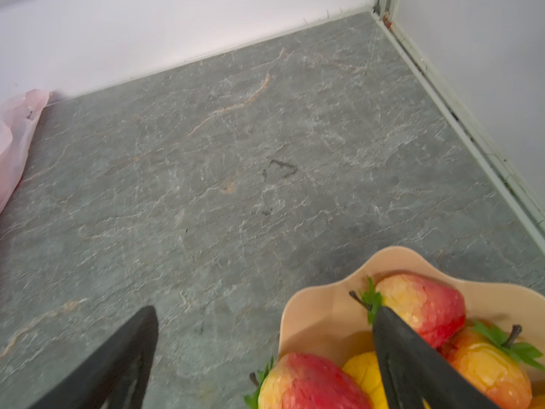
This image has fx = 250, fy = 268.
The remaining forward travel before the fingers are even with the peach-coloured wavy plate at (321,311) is 0.087 m.
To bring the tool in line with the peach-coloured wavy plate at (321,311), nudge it right.
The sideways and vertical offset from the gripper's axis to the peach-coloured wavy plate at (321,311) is 0.052 m to the right and 0.112 m down.
